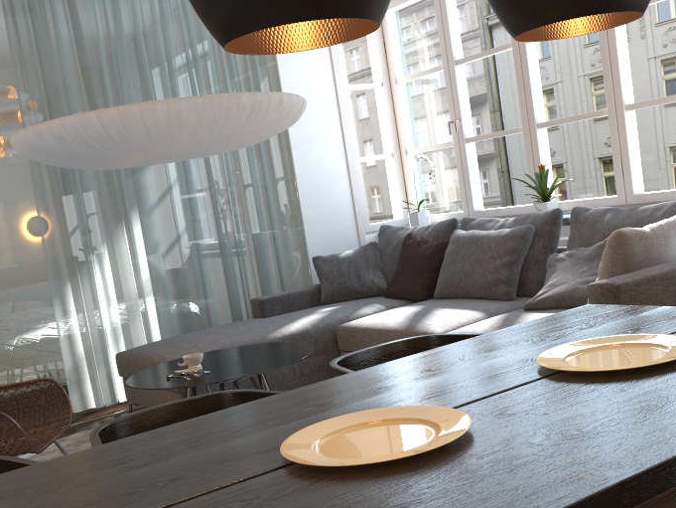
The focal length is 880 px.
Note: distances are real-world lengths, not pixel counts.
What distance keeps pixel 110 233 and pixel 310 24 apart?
4085 mm

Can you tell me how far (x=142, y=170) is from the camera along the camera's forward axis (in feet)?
18.6

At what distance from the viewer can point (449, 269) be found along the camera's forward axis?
202 inches

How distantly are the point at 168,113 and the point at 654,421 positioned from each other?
283 centimetres

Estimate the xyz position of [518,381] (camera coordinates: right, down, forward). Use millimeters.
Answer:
(393, 276, 1885)

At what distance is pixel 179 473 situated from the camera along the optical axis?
1.60 metres

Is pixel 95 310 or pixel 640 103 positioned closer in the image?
pixel 640 103

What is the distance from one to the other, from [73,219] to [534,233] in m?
2.76

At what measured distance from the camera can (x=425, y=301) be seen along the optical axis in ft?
17.0

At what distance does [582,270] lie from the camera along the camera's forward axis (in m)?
4.20

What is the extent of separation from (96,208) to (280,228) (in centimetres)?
129

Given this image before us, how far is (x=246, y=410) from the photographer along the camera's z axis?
2.03 metres

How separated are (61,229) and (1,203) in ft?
1.20

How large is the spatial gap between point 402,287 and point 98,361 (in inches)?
76.5

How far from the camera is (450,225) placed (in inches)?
216

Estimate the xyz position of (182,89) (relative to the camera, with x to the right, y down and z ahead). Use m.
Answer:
(-1.02, -1.06, 5.83)

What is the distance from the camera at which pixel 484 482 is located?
129cm

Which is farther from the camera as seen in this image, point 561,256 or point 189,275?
point 189,275

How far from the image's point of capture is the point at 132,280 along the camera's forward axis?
221 inches

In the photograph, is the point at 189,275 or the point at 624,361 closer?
the point at 624,361

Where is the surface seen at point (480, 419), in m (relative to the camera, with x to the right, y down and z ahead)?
(0.27, 0.31, 1.64)

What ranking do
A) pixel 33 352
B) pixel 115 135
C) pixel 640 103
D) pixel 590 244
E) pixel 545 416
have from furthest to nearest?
pixel 33 352
pixel 640 103
pixel 590 244
pixel 115 135
pixel 545 416

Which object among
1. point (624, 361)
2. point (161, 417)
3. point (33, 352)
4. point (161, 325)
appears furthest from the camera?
point (161, 325)
